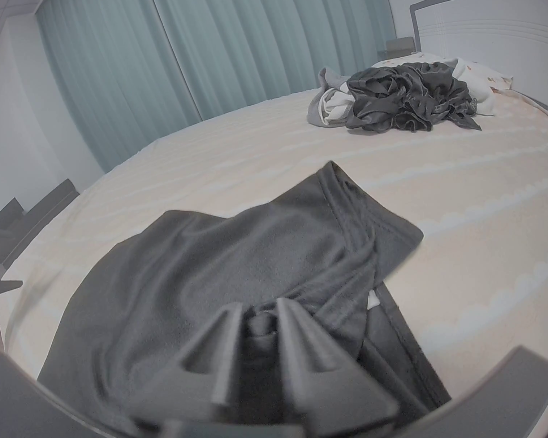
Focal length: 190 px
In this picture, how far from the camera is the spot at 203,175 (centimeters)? Roughly 32.0 centimeters.
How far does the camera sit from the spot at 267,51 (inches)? Roughly 41.9 inches.
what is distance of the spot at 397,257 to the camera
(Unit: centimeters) Roughly 12.7 centimeters.
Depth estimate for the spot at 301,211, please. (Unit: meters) Roughly 0.172 meters.
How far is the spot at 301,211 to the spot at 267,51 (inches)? Roughly 59.1 inches.
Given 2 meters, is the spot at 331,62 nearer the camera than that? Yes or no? Yes.
